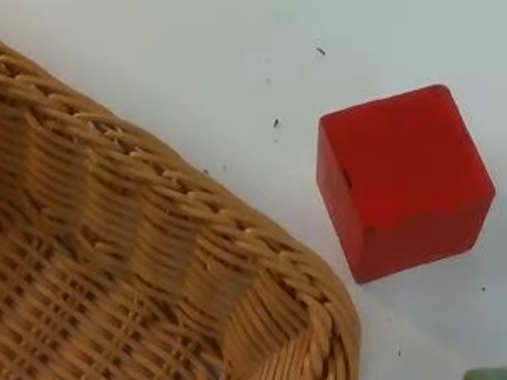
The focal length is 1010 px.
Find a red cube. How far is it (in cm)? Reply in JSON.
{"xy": [407, 190], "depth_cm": 35.4}
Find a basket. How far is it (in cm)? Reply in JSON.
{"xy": [55, 362], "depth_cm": 36.4}
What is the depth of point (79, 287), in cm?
37.9
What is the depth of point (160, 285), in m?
0.369
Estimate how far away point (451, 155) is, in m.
0.360
